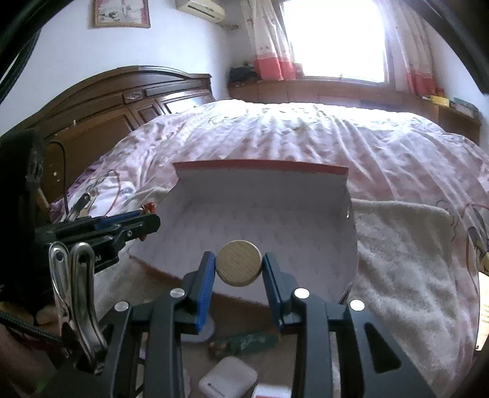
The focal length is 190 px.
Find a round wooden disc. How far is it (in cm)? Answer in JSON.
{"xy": [239, 267], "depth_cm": 11.4}
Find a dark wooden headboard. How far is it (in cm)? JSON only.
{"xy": [122, 101], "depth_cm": 91.7}
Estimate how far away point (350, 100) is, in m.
1.59
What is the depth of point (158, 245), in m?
0.29
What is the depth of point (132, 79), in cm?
92.1
